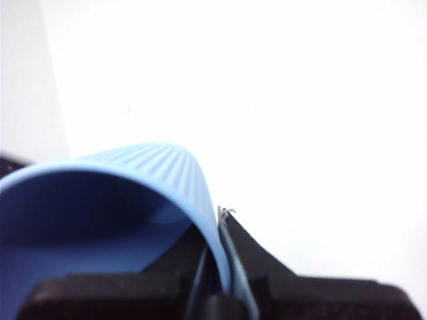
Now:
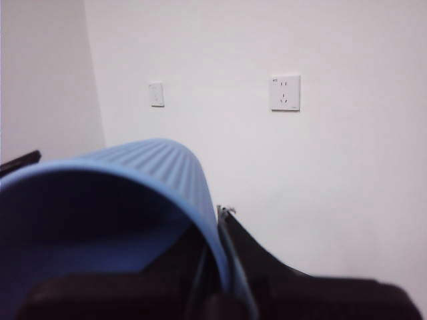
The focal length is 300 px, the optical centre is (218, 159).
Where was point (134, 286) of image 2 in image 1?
on the gripper
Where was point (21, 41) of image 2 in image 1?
out of view
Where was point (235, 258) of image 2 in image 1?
on the gripper
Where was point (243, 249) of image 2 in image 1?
on the gripper
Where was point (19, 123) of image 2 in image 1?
out of view
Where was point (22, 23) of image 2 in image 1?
out of view
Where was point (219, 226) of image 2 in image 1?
on the gripper
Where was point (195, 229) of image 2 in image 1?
on the gripper
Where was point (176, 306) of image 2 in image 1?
on the gripper
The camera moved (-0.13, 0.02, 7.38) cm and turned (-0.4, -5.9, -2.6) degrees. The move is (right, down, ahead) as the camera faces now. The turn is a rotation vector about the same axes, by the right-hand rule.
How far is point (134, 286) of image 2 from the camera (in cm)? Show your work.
Same point in image 1: it moves with the camera, so can't triangulate
Depth ≈ 5.5 cm
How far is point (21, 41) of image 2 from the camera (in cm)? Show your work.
Same point in image 1: out of view, so can't triangulate
Depth ≈ 99.8 cm
